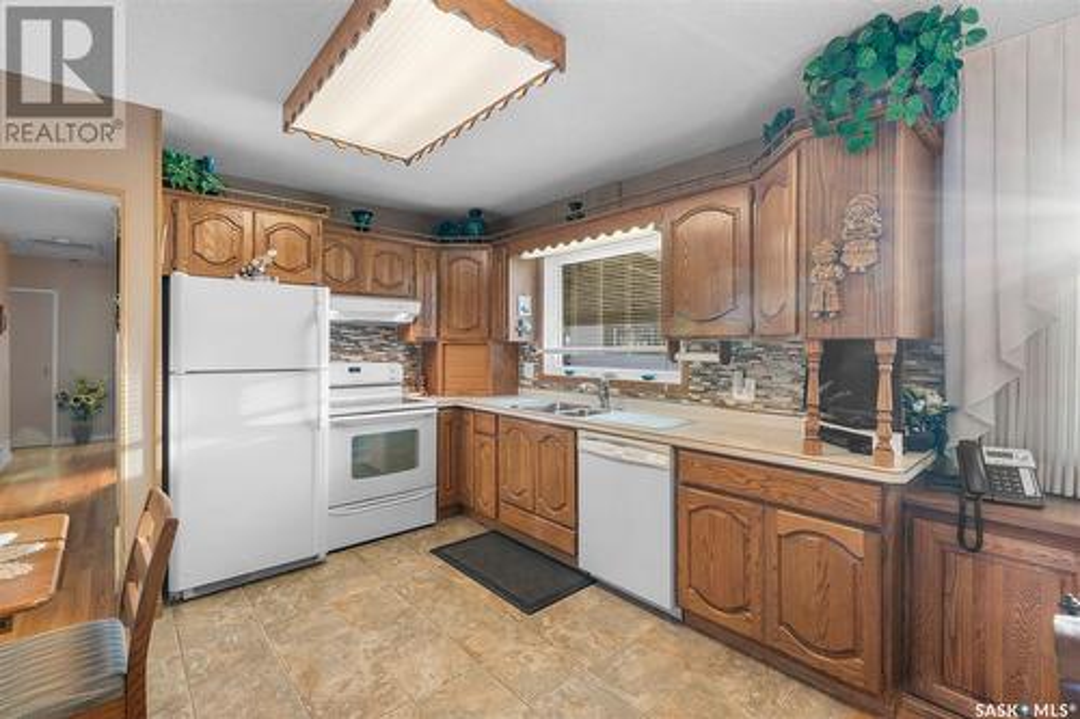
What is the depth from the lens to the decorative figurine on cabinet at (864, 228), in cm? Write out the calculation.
Edges: (861, 193), (861, 272)
Physical span parallel to the image plane ≈ 27.4 cm
Span in the image = 272 − 193 = 79 px
Focal length ≈ 480 px
Depth = focal length × physical span ÷ span in the image = 480 × 27.4 ÷ 79 = 166.5 cm
